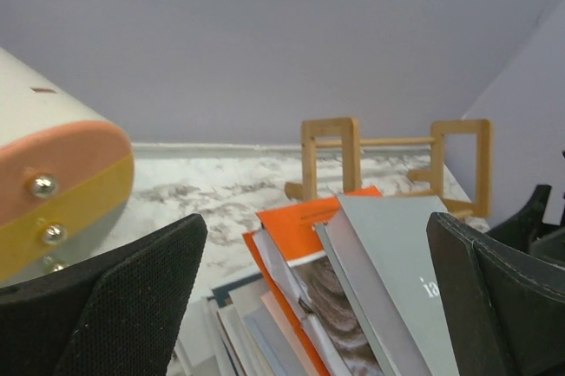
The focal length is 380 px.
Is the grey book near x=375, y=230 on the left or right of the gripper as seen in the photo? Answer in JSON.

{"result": "right"}

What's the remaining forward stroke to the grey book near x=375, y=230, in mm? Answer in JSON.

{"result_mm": 88}

